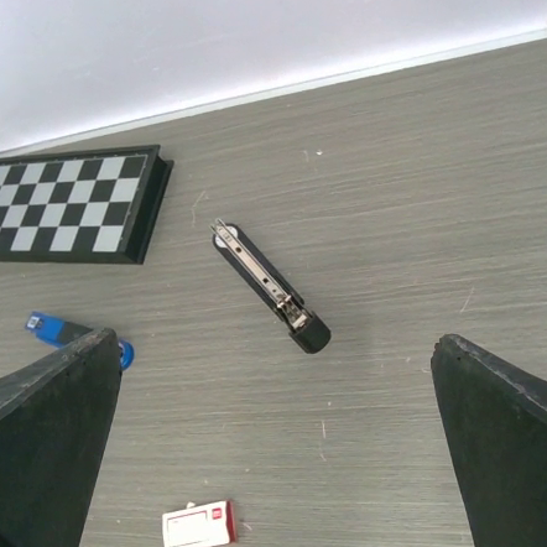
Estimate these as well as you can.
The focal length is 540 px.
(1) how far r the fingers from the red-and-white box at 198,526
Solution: 41.3 centimeters away.
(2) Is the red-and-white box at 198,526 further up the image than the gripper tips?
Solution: No.
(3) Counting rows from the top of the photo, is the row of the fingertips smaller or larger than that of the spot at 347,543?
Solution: The row number is smaller for the fingertips.
